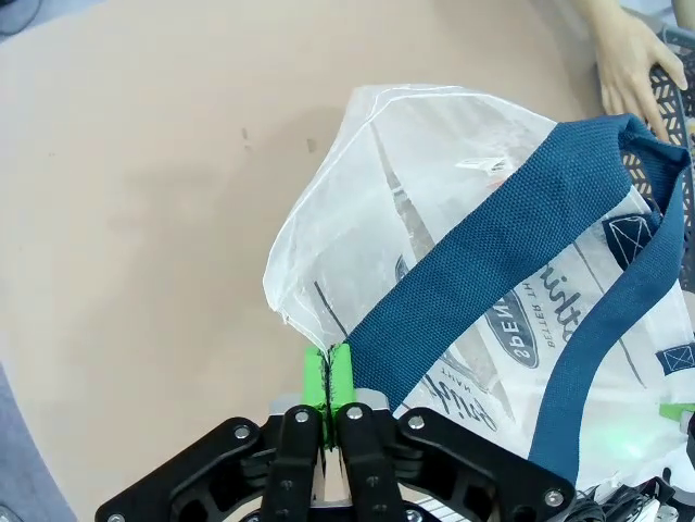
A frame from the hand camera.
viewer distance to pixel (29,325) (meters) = 0.301
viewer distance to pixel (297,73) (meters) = 0.319
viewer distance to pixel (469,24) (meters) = 0.338
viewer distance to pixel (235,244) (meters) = 0.332
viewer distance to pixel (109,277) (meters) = 0.313
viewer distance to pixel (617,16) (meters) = 0.276
